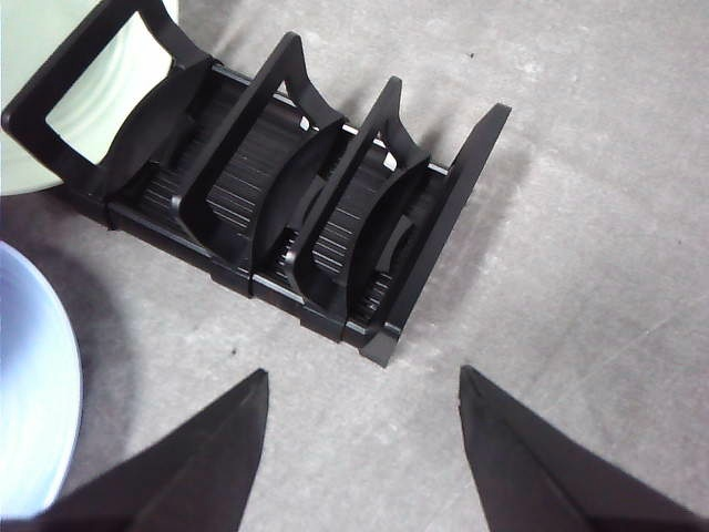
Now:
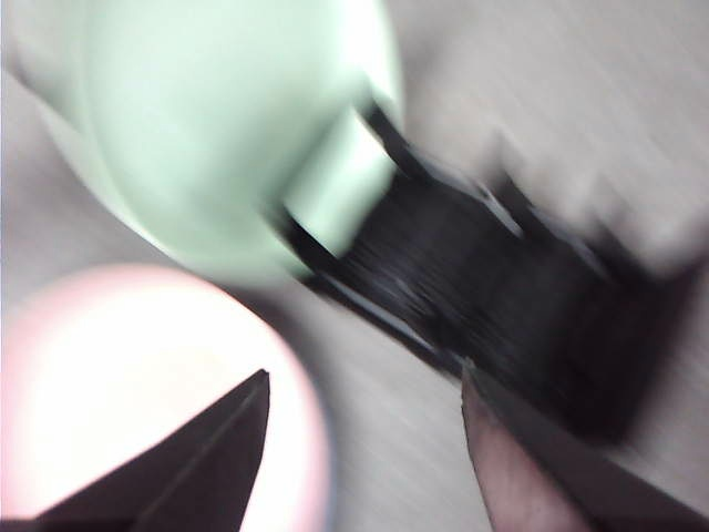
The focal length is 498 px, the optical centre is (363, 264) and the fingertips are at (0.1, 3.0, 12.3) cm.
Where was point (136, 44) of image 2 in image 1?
out of view
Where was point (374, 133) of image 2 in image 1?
[149, 26]
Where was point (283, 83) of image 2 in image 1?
out of view
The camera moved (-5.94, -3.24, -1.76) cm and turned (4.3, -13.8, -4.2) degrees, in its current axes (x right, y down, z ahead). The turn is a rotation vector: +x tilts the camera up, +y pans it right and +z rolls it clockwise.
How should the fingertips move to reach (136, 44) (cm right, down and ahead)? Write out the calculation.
Same point in image 1: out of view, so can't triangulate
Depth ~ 24.5 cm
Right of the camera = (x - centre x) * depth / focal length = (136 - 363) * 24.5 / 498 = -11.2 cm
Down from the camera = (y - centre y) * depth / focal length = (44 - 264) * 24.5 / 498 = -10.8 cm
From the fingertips = (right, down, depth) - fingertips = (-11.2, -10.8, 24.5) - (0.1, 3.0, 12.3) = (-11.3, -13.8, 12.2) cm
Between the fingers? no
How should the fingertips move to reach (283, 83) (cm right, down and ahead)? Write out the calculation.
Same point in image 1: out of view, so can't triangulate
Depth ~ 31.7 cm
Right of the camera = (x - centre x) * depth / focal length = (283 - 363) * 31.7 / 498 = -5.1 cm
Down from the camera = (y - centre y) * depth / focal length = (83 - 264) * 31.7 / 498 = -11.5 cm
From the fingertips = (right, down, depth) - fingertips = (-5.1, -11.5, 31.7) - (0.1, 3.0, 12.3) = (-5.2, -14.5, 19.4) cm
Between the fingers? no
